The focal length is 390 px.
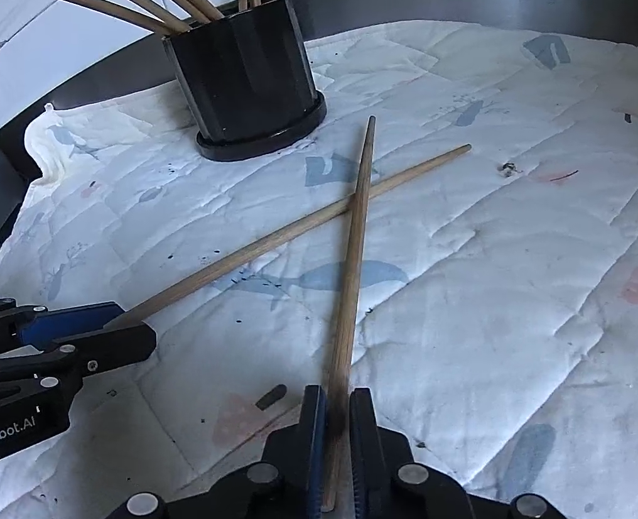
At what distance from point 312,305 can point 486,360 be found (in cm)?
7.6

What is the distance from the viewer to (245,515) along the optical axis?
0.062 m

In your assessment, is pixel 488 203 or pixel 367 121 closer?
pixel 488 203

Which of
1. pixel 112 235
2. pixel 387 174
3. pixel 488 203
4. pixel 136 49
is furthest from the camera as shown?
pixel 136 49

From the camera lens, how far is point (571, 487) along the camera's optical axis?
84mm

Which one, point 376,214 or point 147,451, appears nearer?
point 147,451

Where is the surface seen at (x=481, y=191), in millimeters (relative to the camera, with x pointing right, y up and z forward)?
(87, 38, 193)

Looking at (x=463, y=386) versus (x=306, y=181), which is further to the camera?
(x=306, y=181)

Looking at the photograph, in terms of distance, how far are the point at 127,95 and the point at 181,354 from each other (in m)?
0.348

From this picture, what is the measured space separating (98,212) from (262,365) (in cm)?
24.6

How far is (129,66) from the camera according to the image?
354 millimetres

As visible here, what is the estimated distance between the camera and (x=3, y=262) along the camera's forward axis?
0.310m

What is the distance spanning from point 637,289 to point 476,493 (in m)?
0.111

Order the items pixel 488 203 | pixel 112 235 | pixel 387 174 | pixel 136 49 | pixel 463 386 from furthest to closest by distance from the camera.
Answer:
pixel 136 49 → pixel 112 235 → pixel 387 174 → pixel 488 203 → pixel 463 386

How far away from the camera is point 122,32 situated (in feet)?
1.142

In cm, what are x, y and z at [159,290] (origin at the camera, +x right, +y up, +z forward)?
(-8.9, -1.6, 20.1)

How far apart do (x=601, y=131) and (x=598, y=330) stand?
18.1 cm

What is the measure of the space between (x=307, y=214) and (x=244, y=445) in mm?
129

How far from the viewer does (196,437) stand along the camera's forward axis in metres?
0.133

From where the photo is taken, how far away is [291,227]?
0.679 ft

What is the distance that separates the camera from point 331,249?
0.188 meters

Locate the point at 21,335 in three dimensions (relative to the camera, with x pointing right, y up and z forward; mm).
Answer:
(-147, -33, 145)

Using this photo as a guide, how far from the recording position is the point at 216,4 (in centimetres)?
33.6
